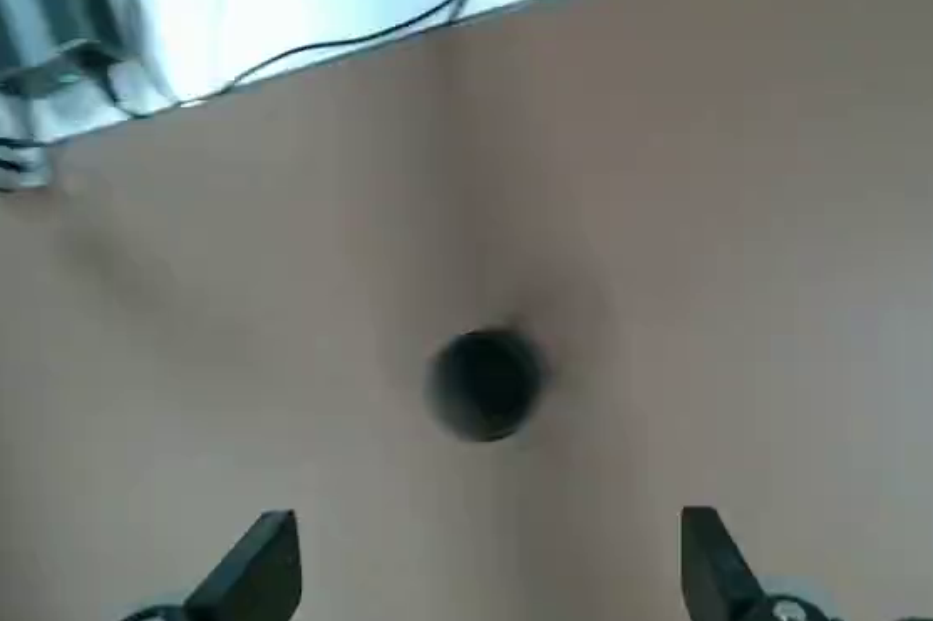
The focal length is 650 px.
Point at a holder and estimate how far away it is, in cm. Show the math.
Position in the image: (484, 382)
Edges: (427, 384), (543, 384)
Span in pixels = 543 − 427 = 116 px
True span ≈ 10.1 cm
Depth = focal length × true span ÷ span in pixels = 650 × 10.1 ÷ 116 = 56.6 cm
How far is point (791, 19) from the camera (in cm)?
59.5
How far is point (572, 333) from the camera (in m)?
0.613
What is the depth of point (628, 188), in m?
0.610
